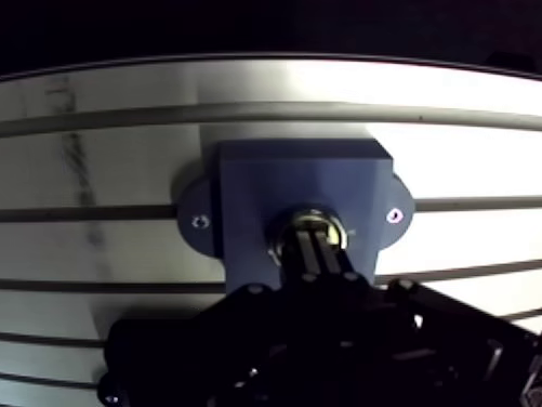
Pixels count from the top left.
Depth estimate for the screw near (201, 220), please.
Maybe 198 millimeters.
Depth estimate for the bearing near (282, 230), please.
177 millimeters.
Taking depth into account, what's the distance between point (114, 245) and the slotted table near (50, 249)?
That's roughly 40 millimeters.
